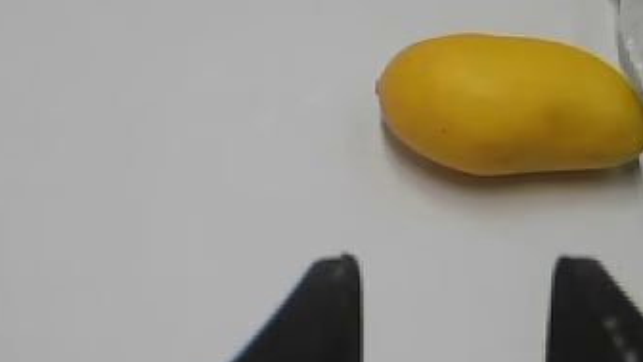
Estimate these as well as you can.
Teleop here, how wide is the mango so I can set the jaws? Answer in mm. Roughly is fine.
62 millimetres.
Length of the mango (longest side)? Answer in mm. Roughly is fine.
116 millimetres.
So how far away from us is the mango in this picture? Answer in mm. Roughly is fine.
396 millimetres.
